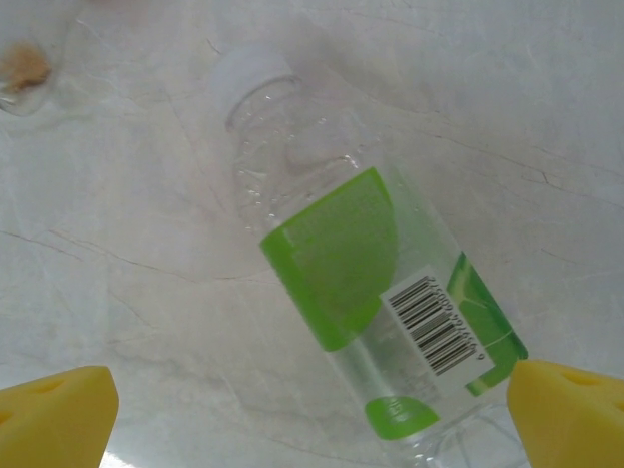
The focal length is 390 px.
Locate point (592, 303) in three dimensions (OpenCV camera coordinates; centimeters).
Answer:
(11.9, 2.9, 16.7)

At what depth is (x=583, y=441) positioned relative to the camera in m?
0.070

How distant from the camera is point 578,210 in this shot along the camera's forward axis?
6.73 inches

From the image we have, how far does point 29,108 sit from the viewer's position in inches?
7.23

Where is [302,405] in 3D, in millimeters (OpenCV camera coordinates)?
(-4, 73, 167)

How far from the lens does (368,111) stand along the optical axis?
0.178 meters

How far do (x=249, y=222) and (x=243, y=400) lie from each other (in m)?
0.077

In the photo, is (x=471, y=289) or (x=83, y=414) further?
(x=471, y=289)

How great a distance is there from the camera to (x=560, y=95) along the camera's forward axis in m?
0.176

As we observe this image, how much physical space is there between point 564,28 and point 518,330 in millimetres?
136

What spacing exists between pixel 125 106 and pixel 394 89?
12.5 cm

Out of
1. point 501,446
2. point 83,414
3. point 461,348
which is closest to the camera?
point 83,414

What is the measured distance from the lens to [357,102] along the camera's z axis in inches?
7.04

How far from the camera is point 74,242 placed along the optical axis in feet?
0.581

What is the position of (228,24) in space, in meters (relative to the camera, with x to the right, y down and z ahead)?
(-0.039, -0.099, 0.184)

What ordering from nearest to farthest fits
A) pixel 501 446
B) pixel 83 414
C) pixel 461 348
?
pixel 83 414 < pixel 461 348 < pixel 501 446

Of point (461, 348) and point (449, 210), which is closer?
point (461, 348)

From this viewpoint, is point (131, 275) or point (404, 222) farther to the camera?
point (131, 275)

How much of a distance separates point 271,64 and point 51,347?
16.3 cm

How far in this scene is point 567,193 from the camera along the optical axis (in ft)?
0.564

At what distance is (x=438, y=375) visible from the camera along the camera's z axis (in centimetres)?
11.0

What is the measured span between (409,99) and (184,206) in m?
0.112

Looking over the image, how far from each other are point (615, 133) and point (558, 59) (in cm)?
4.1
